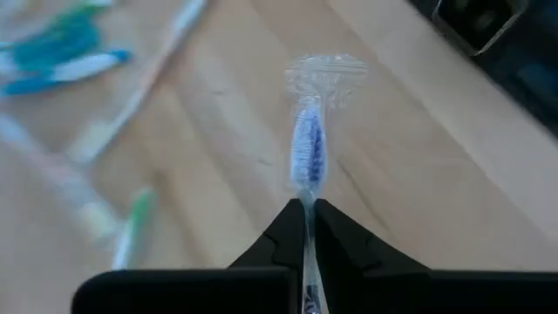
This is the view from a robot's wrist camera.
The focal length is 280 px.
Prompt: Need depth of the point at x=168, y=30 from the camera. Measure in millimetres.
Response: roughly 242 millimetres

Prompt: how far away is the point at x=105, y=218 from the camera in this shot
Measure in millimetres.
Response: roughly 209 millimetres

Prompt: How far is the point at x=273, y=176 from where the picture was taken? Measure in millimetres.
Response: roughly 192 millimetres

